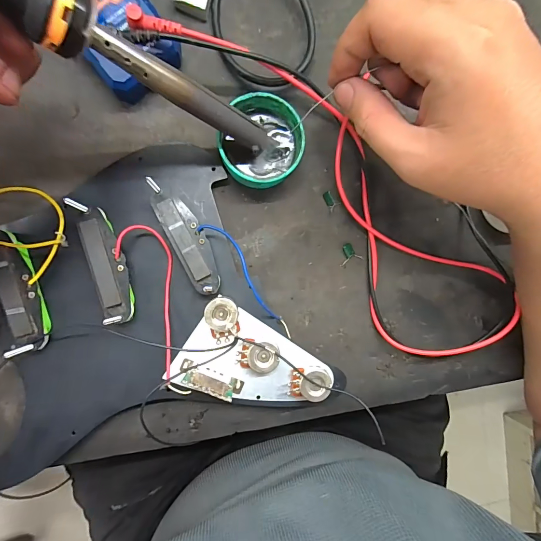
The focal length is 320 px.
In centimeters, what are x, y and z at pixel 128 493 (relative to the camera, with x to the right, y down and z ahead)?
(-17.8, 28.2, 40.8)

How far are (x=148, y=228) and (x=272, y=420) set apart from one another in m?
0.179

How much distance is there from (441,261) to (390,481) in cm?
19.8

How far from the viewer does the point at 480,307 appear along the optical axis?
0.280 m

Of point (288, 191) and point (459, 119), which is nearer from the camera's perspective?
point (459, 119)

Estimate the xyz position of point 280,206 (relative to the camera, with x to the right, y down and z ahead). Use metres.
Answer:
(0.009, -0.051, 0.257)

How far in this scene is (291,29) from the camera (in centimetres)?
25.2

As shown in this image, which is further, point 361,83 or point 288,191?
point 288,191

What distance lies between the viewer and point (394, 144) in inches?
7.04

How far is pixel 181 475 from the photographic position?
0.427 m

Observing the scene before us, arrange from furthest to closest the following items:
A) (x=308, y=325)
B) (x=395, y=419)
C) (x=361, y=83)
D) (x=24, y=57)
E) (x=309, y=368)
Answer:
(x=395, y=419) > (x=308, y=325) > (x=309, y=368) > (x=361, y=83) > (x=24, y=57)

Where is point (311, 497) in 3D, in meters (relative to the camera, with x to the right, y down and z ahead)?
(0.035, 0.193, 0.269)

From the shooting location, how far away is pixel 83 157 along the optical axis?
0.239 metres

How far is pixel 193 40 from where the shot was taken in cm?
20.9

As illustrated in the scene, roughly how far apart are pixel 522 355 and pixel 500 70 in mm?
241

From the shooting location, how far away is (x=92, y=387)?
0.230 meters

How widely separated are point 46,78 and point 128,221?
0.118 meters

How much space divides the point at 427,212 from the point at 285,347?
16.6 cm

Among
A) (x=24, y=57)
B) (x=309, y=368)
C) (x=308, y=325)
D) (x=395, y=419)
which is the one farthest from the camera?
(x=395, y=419)

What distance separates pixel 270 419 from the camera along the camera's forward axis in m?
0.262

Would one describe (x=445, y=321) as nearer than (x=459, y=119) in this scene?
No

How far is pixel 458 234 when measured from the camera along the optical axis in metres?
0.272

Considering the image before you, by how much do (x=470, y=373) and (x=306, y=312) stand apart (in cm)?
16.1
